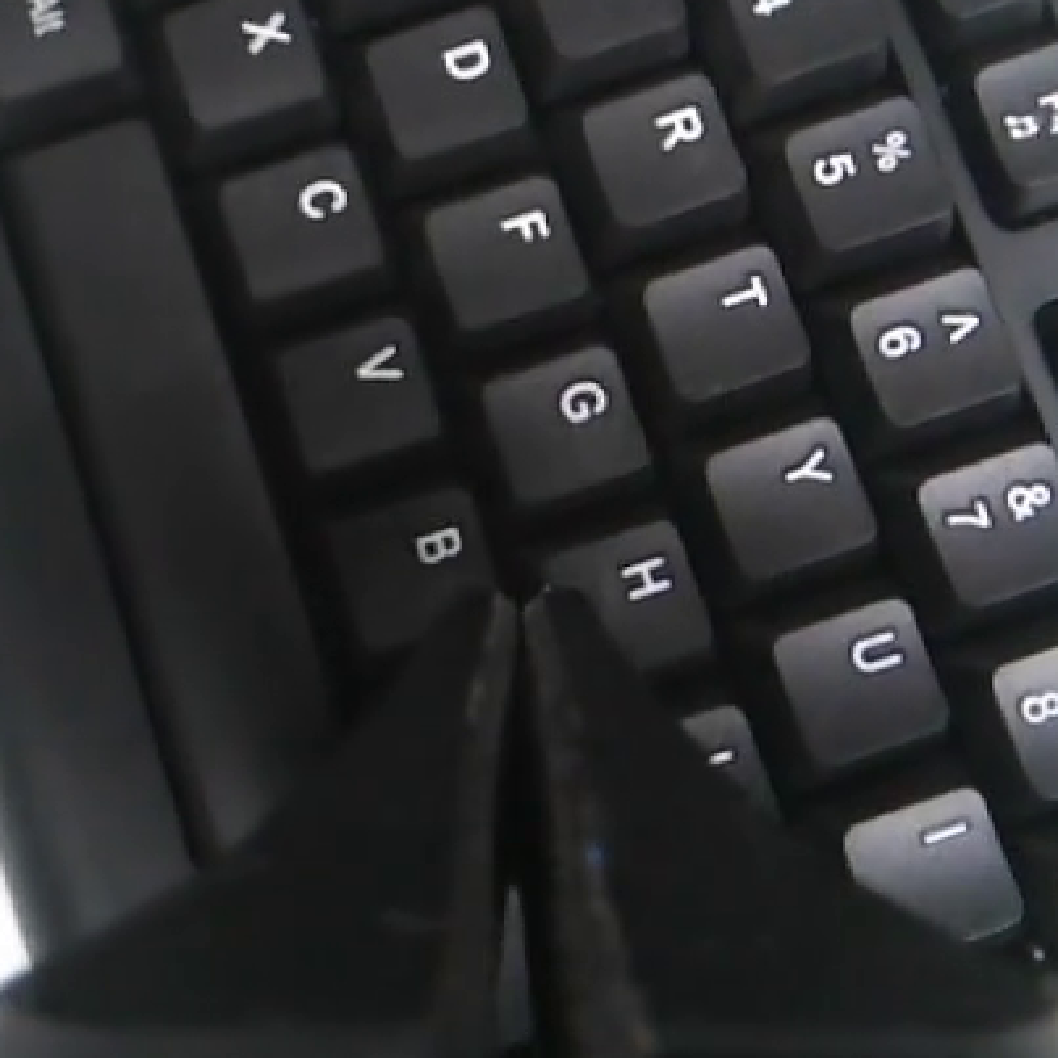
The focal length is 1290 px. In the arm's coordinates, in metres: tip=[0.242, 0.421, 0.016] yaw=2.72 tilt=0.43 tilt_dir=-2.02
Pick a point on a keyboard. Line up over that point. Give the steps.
Keyboard: at (710, 221)
Spot straight below the gripper: (515, 737)
Error right in the image ~ 0.020 m
Error up in the image ~ 0.053 m
Image right, in the arm's axes = (cos(yaw), sin(yaw)) = (cos(2.72), sin(2.72)) = (-0.912, 0.409)
Image up, in the arm's axes = (-sin(yaw), cos(yaw)) = (-0.409, -0.912)
Move = error right * image right + error up * image up = 0.020 * (-0.912, 0.409) + 0.053 * (-0.409, -0.912) = (-0.040, -0.040) m
Goal = tip + move = (0.242, 0.421) + (-0.040, -0.040) = (0.202, 0.381) m
Distance to move = sqrt((-0.040)**2 + (-0.040)**2) = 0.057 m
Lined up before moving (within 0.02 m)? 0.057 >= 0.02, so no
